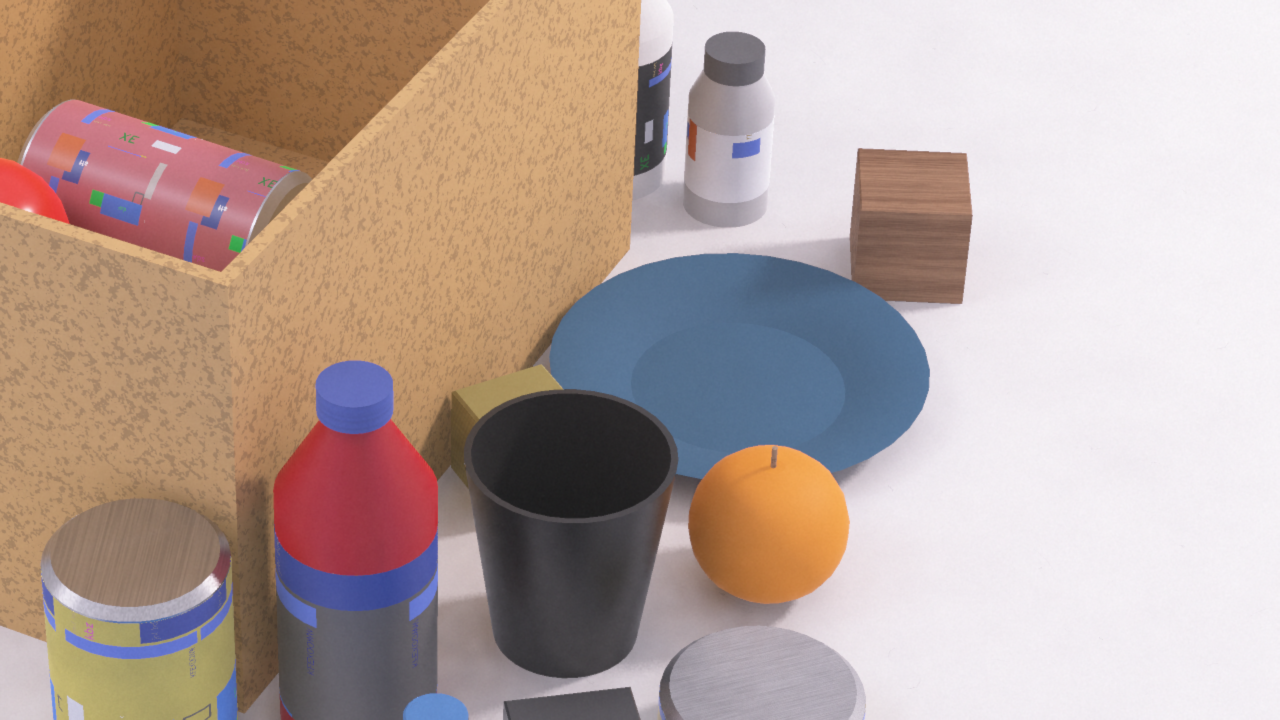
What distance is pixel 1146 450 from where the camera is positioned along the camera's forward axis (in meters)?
1.622

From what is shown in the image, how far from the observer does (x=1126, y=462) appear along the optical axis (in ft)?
5.297

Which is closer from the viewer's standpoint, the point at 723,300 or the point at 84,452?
the point at 84,452

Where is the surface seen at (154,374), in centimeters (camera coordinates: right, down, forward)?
(-19.0, 0.6, 136.8)

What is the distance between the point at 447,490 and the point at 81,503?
0.677ft

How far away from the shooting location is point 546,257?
1631 mm

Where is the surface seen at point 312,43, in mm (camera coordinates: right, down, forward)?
(-163, -158, 1742)

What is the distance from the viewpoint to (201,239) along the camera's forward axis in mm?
1491

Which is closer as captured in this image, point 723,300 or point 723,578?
point 723,578

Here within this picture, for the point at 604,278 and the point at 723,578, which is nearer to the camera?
the point at 723,578

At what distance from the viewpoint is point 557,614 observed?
4.767 feet

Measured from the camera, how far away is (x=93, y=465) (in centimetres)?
141.3

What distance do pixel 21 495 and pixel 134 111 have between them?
0.365m

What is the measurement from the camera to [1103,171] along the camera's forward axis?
1807mm

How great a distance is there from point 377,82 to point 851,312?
266 mm

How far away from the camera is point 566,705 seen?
139.9 centimetres

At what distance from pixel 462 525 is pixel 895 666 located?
0.680 feet
